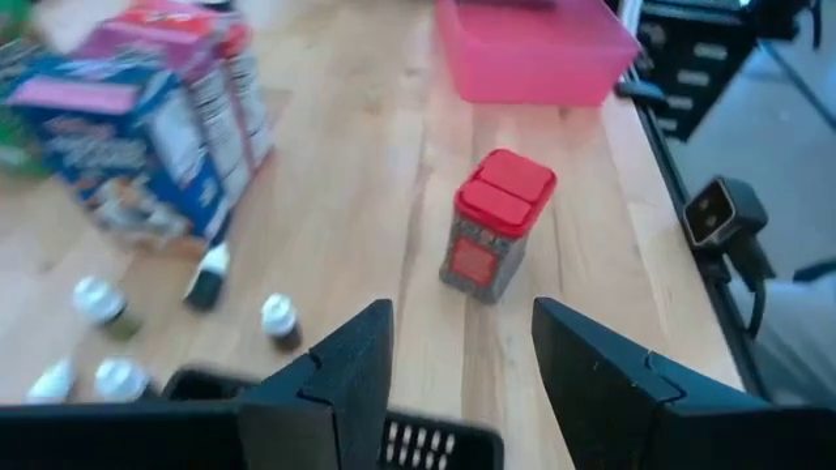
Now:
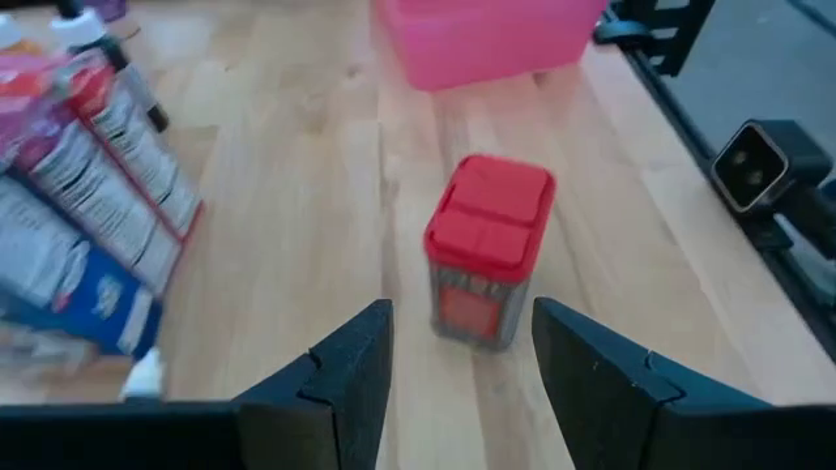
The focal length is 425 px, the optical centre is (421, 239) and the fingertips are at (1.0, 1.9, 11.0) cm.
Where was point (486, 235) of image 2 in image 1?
[499, 202]
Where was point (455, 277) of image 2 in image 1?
[470, 229]
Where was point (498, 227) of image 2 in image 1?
[508, 199]
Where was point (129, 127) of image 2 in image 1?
[248, 73]
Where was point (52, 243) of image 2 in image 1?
[191, 139]
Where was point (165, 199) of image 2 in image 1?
[253, 134]
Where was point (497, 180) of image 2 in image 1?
[514, 169]
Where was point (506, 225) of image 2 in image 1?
[514, 198]
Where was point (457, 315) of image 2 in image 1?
[464, 263]
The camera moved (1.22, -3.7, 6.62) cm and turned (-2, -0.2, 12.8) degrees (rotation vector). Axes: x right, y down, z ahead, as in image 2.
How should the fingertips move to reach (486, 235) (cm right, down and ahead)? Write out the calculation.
Match in image 1: (499, 202)
Lens distortion: small
Without the rotation = (499, 202) rotated by (2, 0.2, -12.8) degrees = (489, 170)
Shift in y = 170 - 235 = -65 px
Pixels from centre = 170 - 239 = -69 px
Depth = (focal length · move down - pixels from centre · move ahead) / shift = (425 · (-3.7) - (-69) · 6.62) / (-65) = (-1572.5 - (-456.78)) / (-65) = -1115.72 / (-65) = 17.2 cm
Right of the camera = (x - centre x) · depth / focal length = (486 - 421) · 17.2 / 425 = 2.6 cm
Down from the camera = (y - centre y) · depth / focal length = (235 - 239) · 17.2 / 425 = -0.2 cm
From the fingertips = (right, down, depth) - fingertips = (2.6, -0.2, 17.2) - (1.0, 1.9, 11.0) = (1.6, -2.1, 6.2) cm
Would closing now pinch that exact spot? no
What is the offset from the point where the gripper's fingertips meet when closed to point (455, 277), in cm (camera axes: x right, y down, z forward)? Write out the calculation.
Match in image 1: (470, 229)
Lens distortion: small
Without the rotation = (470, 229) rotated by (2, 0.2, -12.8) degrees = (466, 203)
Shift in y = 203 - 277 = -74 px
Pixels from centre = 203 - 239 = -36 px
Depth = (focal length · move down - pixels from centre · move ahead) / shift = (425 · (-3.7) - (-36) · 6.62) / (-74) = (-1572.5 - (-238.32)) / (-74) = -1334.18 / (-74) = 18.0 cm
Right of the camera = (x - centre x) · depth / focal length = (455 - 421) · 18.0 / 425 = 1.4 cm
Down from the camera = (y - centre y) · depth / focal length = (277 - 239) · 18.0 / 425 = 1.6 cm
From the fingertips = (right, down, depth) - fingertips = (1.4, 1.6, 18.0) - (1.0, 1.9, 11.0) = (0.4, -0.3, 7.0) cm
Would closing now pinch that exact spot? no
